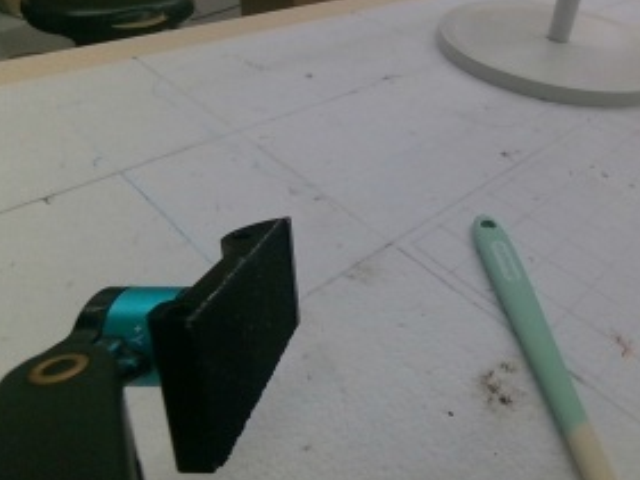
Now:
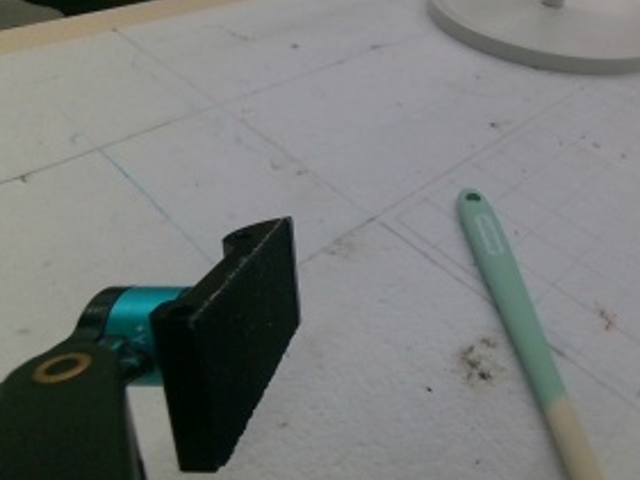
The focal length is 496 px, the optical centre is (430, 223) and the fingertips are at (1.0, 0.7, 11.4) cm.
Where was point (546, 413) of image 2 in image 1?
[567, 438]
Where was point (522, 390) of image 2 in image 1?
[543, 415]
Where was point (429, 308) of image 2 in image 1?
[448, 332]
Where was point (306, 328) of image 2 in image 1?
[325, 349]
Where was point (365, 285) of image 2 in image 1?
[384, 309]
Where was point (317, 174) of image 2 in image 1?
[335, 199]
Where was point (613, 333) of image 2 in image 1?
[630, 359]
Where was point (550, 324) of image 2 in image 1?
[567, 349]
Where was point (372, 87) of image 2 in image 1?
[385, 116]
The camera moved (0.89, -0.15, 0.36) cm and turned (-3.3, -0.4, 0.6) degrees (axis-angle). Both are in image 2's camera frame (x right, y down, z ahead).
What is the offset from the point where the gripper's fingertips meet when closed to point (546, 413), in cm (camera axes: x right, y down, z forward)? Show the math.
Match in image 1: (567, 438)
Lens distortion: small
Corrected for the turn = (567, 438) rotated by (3.3, 0.4, -0.6) degrees = (570, 404)
Disparity in x = 570 − 546 = 24 px
Pixels from centre = 570 − 430 = 140 px
Depth = (focal length × move right − pixels from centre × move ahead) / disparity = (496 × 0.89 − 140 × 0.36) / 24 = (441.44 − 50.4) / 24 = 391.04 / 24 = 16.3 cm
Right of the camera = (x − centre x) × depth / focal length = (546 − 430) × 16.3 / 496 = 3.8 cm
Down from the camera = (y − centre y) × depth / focal length = (413 − 223) × 16.3 / 496 = 6.2 cm
From the fingertips = (right, down, depth) − fingertips = (3.8, 6.2, 16.3) − (1.0, 0.7, 11.4) = (2.8, 5.5, 4.9) cm
Would the fingertips close on that exact spot? no
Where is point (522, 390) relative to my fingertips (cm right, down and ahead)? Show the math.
Match in image 1: (543, 415)
Lens distortion: small
Corrected for the turn = (543, 415) rotated by (3.3, 0.4, -0.6) degrees = (546, 382)
Disparity in x = 546 − 522 = 24 px
Pixels from centre = 546 − 430 = 116 px
Depth = (focal length × move right − pixels from centre × move ahead) / disparity = (496 × 0.89 − 116 × 0.36) / 24 = (441.44 − 41.76) / 24 = 399.68 / 24 = 16.7 cm
Right of the camera = (x − centre x) × depth / focal length = (522 − 430) × 16.7 / 496 = 3.1 cm
Down from the camera = (y − centre y) × depth / focal length = (390 − 223) × 16.7 / 496 = 5.6 cm
From the fingertips = (right, down, depth) − fingertips = (3.1, 5.6, 16.7) − (1.0, 0.7, 11.4) = (2.1, 4.9, 5.3) cm
Would the fingertips close on that exact spot? no
